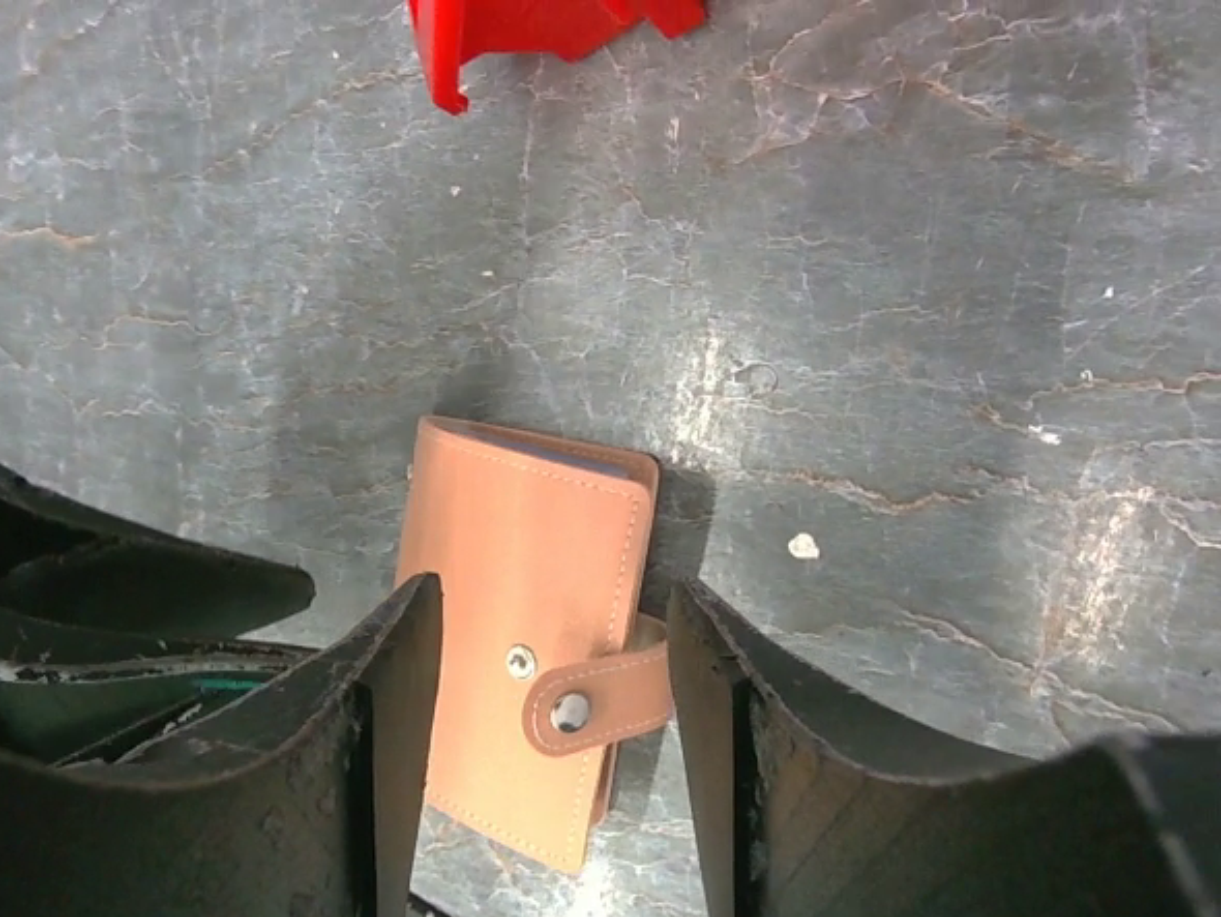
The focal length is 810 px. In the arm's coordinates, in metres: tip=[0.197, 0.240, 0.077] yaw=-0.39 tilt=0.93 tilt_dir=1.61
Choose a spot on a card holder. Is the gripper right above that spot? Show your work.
Card holder: at (532, 522)
Where the gripper would land: (659, 558)
Offset right in the picture ≈ -0.032 m
Offset up in the picture ≈ 0.007 m
Picture right, in the arm's axes = (cos(yaw), sin(yaw)) = (cos(-0.39), sin(-0.39)) = (0.925, -0.380)
Picture up, in the arm's axes = (-sin(yaw), cos(yaw)) = (0.380, 0.925)
Move = offset right · picture right + offset up · picture up = -0.032 · (0.925, -0.380) + 0.007 · (0.380, 0.925) = (-0.027, 0.019) m
New position = tip + move = (0.197, 0.240) + (-0.027, 0.019) = (0.170, 0.259) m
Length of the move = √((-0.027)² + 0.019²) = 0.033 m
Lined up (within 0.02 m)? 0.033 ≥ 0.02, so no
